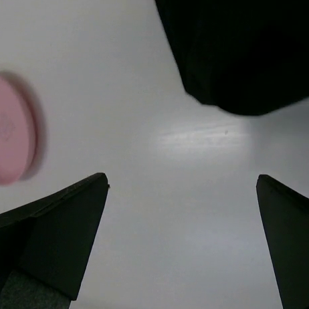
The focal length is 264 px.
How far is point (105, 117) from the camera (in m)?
0.378
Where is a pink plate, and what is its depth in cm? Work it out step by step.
Pixel: (1, 129)
Endpoints: (3, 78), (3, 185)
Apparent span = 185 − 78 = 107 px
Real span ≈ 19.1 cm
Depth = focal length × real span ÷ apparent span = 264 × 19.1 ÷ 107 = 47.1 cm
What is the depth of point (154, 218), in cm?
36.5
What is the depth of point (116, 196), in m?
0.388
